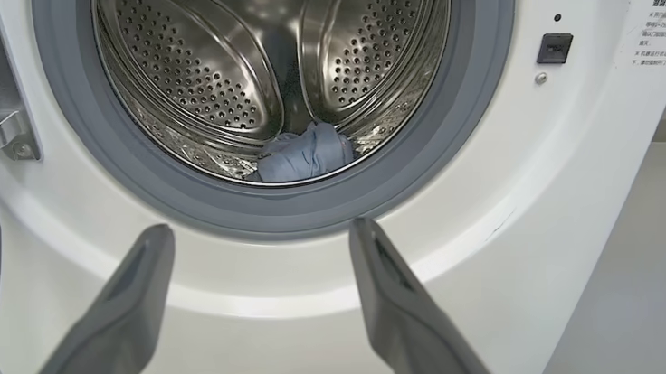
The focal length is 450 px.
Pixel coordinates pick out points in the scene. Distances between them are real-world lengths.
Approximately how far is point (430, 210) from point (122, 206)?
0.865 feet

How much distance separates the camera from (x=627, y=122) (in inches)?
14.51

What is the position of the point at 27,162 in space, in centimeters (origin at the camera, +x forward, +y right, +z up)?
(32.1, -23.9, 1.8)

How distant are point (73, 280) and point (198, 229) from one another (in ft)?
0.376

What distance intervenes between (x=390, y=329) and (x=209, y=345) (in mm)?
392

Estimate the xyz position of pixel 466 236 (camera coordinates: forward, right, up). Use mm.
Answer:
(416, 115, -43)

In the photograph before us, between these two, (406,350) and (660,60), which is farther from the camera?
(660,60)

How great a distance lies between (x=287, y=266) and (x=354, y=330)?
95mm

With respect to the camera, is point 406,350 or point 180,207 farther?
point 180,207

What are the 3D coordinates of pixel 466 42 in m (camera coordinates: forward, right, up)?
(0.339, 0.098, 0.107)

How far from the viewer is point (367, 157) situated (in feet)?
1.354

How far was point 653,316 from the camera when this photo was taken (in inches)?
29.43

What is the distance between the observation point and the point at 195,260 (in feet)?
1.303

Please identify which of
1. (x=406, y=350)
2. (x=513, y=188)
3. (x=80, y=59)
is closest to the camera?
(x=406, y=350)

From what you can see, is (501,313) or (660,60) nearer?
(660,60)

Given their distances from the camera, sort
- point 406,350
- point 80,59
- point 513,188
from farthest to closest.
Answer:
point 513,188
point 80,59
point 406,350

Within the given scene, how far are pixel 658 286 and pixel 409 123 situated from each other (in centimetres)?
65.1

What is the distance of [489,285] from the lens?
44.4 cm

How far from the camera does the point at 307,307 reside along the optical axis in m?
0.428

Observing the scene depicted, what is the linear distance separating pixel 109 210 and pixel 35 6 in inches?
6.65

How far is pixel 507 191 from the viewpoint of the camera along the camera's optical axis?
40.2cm

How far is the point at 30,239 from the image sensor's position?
33.8cm

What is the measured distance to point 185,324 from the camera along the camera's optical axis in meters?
0.412
